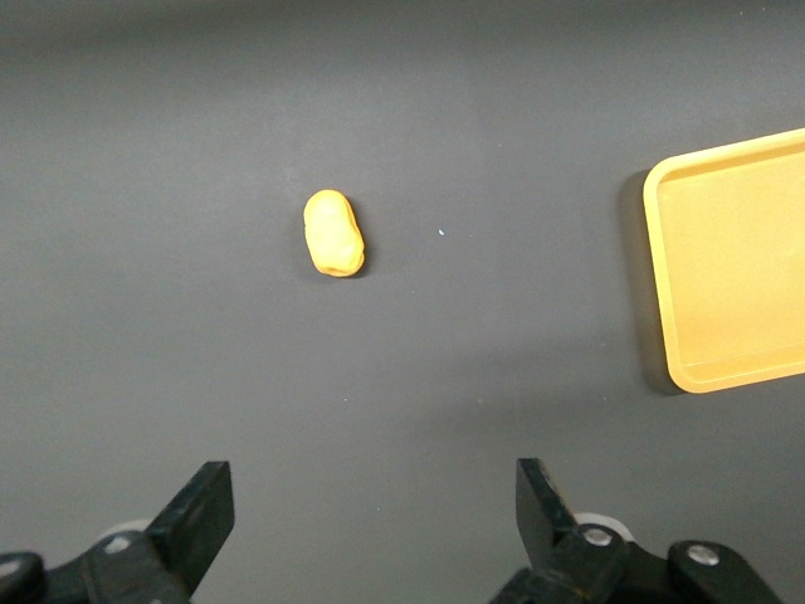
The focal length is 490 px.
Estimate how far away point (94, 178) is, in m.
0.547
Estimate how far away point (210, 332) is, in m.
0.570
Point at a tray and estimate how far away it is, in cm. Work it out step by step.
Location: (736, 258)
Opposite edges: (713, 149), (713, 391)
Size in the image = 391 - 149 = 242 px
Real size ≈ 26.4 cm
Depth = focal length * real size / size in the image = 490 * 26.4 / 242 = 53.5 cm
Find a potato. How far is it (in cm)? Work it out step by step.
Location: (332, 232)
Opposite edges: (318, 192), (347, 277)
Size in the image = sqrt((347 - 318)^2 + (277 - 192)^2) = 90 px
Real size ≈ 9.4 cm
Depth = focal length * real size / size in the image = 490 * 9.4 / 90 = 51.2 cm
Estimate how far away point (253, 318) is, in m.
0.568
